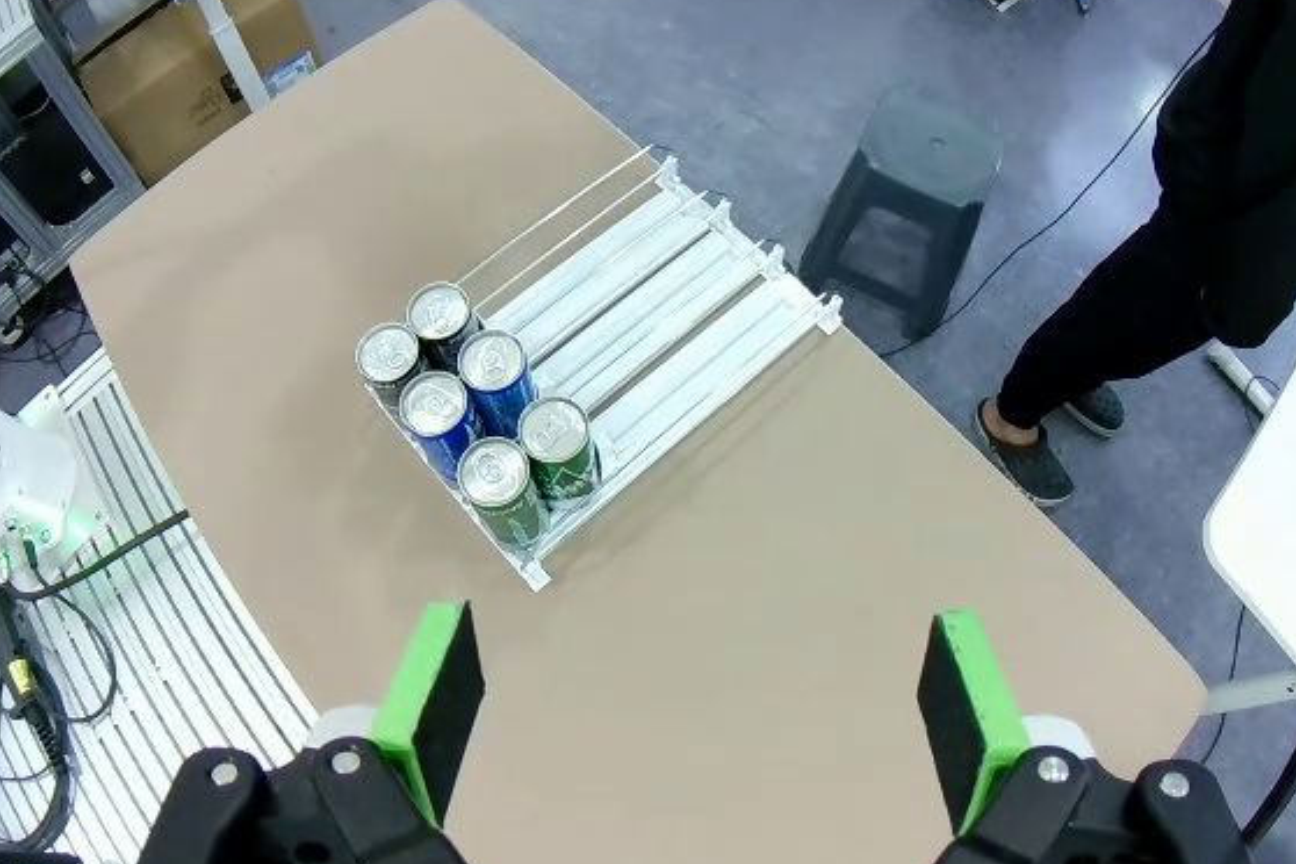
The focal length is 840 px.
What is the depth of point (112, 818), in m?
0.683
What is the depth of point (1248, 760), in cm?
144.5
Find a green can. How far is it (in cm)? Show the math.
Position in the image: (556, 442)
Edge pixels: (531, 457), (591, 440)
Apparent size = √((591 − 531)² + (457 − 440)²) = 62 px
Real size ≈ 4.5 cm
Distance from the camera = focal length × real size / apparent size = 840 × 4.5 / 62 = 61.0 cm
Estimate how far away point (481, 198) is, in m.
0.847
